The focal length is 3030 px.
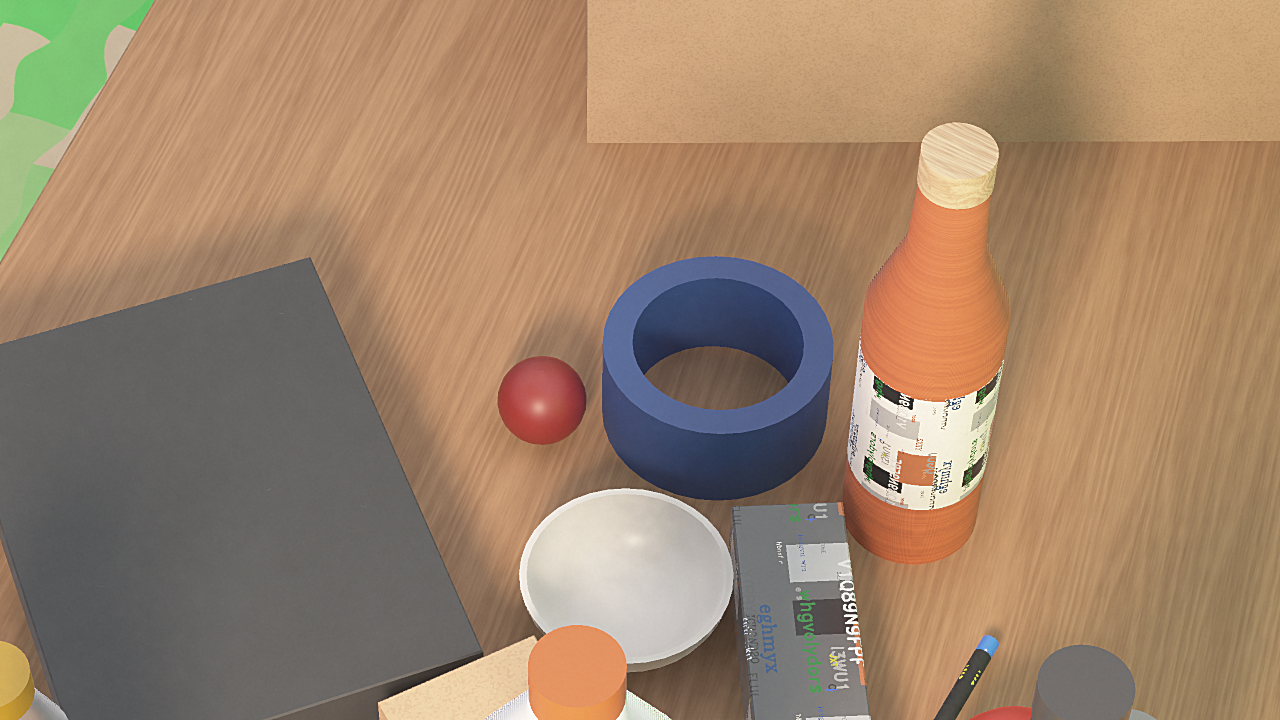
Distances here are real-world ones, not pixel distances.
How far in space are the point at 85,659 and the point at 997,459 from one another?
0.415m

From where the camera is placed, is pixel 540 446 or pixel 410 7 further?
pixel 410 7

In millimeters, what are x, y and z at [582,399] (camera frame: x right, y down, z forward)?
(-26, 18, 1347)

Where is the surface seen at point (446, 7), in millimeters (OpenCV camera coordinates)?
(-98, -179, 1542)

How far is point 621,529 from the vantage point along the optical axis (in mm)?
1318

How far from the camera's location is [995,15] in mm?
1422

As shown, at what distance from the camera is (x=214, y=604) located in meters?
1.251

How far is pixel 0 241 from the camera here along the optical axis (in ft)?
8.703

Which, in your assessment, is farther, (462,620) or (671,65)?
(671,65)

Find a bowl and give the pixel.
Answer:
(629, 573)

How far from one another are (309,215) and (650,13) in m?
0.191

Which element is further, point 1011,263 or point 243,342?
point 1011,263

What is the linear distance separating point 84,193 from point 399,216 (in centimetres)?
15.2

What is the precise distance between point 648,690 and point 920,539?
0.136 metres

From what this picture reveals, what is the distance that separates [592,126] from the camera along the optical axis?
1.475 m

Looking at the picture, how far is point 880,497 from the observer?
129.7cm

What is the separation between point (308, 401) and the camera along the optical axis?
132.0 centimetres

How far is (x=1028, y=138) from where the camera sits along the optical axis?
148.7 cm
